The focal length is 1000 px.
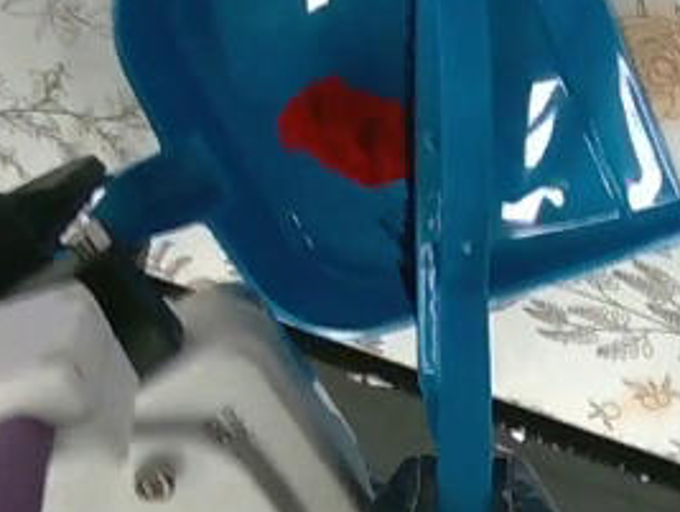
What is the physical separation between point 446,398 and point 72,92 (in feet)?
0.71

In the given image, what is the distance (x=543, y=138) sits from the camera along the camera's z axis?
0.25 metres

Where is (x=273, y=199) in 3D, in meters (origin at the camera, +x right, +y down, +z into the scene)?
(-0.018, -0.015, 0.287)

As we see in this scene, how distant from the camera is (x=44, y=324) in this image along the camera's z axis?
0.11m

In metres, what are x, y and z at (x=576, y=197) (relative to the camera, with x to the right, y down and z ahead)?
(0.062, -0.015, 0.258)

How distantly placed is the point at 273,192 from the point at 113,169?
0.225 ft

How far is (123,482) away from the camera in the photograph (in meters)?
0.13

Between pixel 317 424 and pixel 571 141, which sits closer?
pixel 317 424

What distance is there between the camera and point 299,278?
0.29m

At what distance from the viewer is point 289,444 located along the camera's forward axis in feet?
0.44

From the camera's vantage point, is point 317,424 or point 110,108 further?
point 110,108

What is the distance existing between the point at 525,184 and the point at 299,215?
0.07 meters

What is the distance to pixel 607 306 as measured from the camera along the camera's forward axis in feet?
0.90

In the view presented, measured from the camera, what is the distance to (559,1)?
9.28 inches

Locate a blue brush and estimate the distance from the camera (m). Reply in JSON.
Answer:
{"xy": [454, 187], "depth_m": 0.150}

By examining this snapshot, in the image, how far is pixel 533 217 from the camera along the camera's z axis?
265 millimetres

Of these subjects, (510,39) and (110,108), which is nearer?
(510,39)

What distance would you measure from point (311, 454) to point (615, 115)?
0.14m
